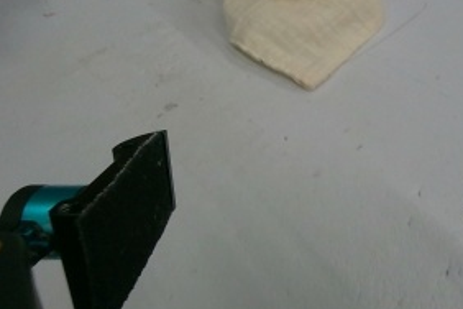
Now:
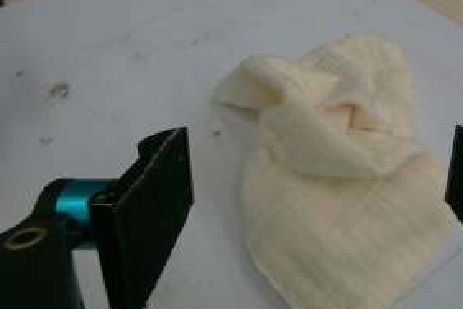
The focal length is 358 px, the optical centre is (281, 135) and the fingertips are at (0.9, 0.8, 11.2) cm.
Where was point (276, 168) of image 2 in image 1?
out of view
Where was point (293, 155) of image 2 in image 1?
out of view
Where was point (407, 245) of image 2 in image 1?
[351, 25]
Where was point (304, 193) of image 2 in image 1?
[271, 1]
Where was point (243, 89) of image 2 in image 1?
out of view
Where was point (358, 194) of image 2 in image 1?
out of view
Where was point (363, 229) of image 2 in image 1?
[317, 12]
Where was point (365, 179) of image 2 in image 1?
out of view
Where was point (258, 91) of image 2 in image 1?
out of view
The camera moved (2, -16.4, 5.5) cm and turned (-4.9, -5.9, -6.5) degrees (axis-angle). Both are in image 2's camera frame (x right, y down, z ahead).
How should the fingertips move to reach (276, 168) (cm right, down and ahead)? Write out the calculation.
In image 1: out of view, so can't triangulate
Depth: about 21.7 cm
Right of the camera = (x - centre x) * depth / focal length = (276 - 281) * 21.7 / 358 = -0.3 cm
Down from the camera = (y - centre y) * depth / focal length = (168 - 135) * 21.7 / 358 = 2.0 cm
Offset = (right, down, depth) - fingertips = (-0.3, 2.0, 21.7) - (0.9, 0.8, 11.2) = (-1.2, 1.2, 10.5) cm
Would closing now pinch that exact spot? no
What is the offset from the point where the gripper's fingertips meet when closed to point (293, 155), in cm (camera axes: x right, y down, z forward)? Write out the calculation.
In image 1: out of view, so can't triangulate
Depth: about 21.1 cm
Right of the camera = (x - centre x) * depth / focal length = (293 - 281) * 21.1 / 358 = 0.7 cm
Down from the camera = (y - centre y) * depth / focal length = (155 - 135) * 21.1 / 358 = 1.2 cm
Offset = (right, down, depth) - fingertips = (0.7, 1.2, 21.1) - (0.9, 0.8, 11.2) = (-0.2, 0.4, 9.9) cm
Would closing now pinch that exact spot? no
